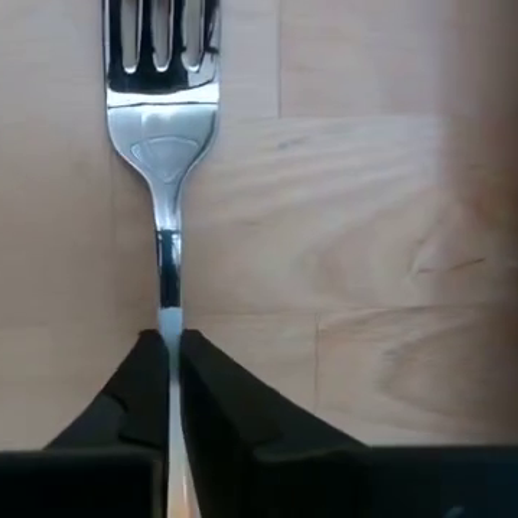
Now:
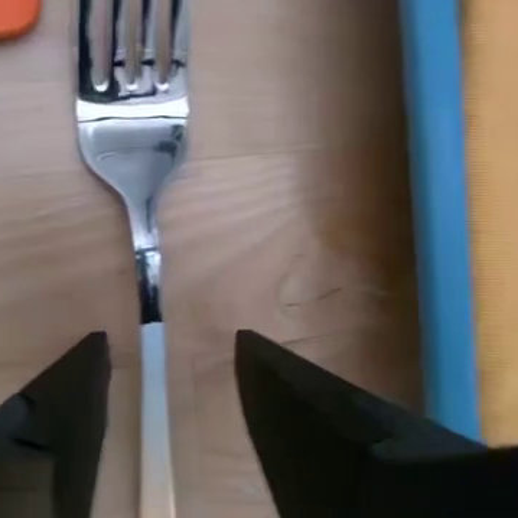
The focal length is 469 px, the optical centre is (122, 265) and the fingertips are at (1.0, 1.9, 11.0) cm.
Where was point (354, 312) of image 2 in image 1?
[494, 285]
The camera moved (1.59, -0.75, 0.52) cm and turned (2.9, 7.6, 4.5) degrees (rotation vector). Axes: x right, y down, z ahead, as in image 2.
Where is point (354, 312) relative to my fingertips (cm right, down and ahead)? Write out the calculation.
Match in image 1: (494, 285)
Lens distortion: small
Corrected for the turn = (494, 285) rotated by (-2.9, -7.6, -4.5) degrees = (404, 282)
Parallax in x = 404 - 354 = 50 px
Pixels from centre = 404 - 122 = 282 px
Depth = (focal length * move right - pixels from centre * move ahead) / parallax = (469 * 1.59 - 282 * 0.52) / 50 = (745.71 - 146.64) / 50 = 599.07 / 50 = 12.0 cm
Right of the camera = (x - centre x) * depth / focal length = (354 - 122) * 12.0 / 469 = 5.9 cm
Down from the camera = (y - centre y) * depth / focal length = (312 - 265) * 12.0 / 469 = 1.2 cm
From the fingertips = (right, down, depth) - fingertips = (5.9, 1.2, 12.0) - (1.0, 1.9, 11.0) = (4.9, -0.7, 1.0) cm
Would closing now pinch that exact spot? maybe
